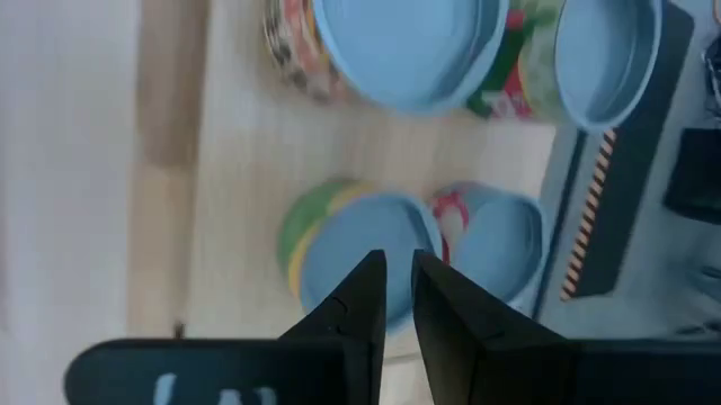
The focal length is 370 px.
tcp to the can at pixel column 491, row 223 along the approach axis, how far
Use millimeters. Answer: 70mm in the pointing direction.
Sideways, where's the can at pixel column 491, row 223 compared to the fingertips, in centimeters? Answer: From here, 5.3cm to the right.
